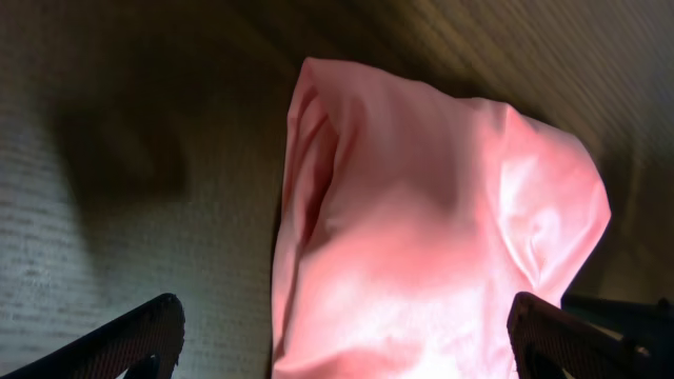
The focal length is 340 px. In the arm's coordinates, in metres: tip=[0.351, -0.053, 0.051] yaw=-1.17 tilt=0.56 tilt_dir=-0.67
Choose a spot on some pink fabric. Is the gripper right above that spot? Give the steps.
Pink fabric: at (445, 204)
Going straight down, the gripper lands at: (285, 259)
Error right in the picture ~ 0.060 m
Error up in the picture ~ 0.019 m
Picture right, in the arm's axes = (cos(yaw), sin(yaw)) = (cos(-1.17), sin(-1.17)) = (0.390, -0.921)
Picture up, in the arm's axes = (-sin(yaw), cos(yaw)) = (0.921, 0.390)
Move = error right * picture right + error up * picture up = 0.060 * (0.390, -0.921) + 0.019 * (0.921, 0.390) = (0.041, -0.048) m
Goal = tip + move = (0.351, -0.053) + (0.041, -0.048) = (0.392, -0.101) m
Distance to move = sqrt(0.041**2 + (-0.048)**2) = 0.063 m
Lined up (within 0.02 m)? 0.063 >= 0.02, so no
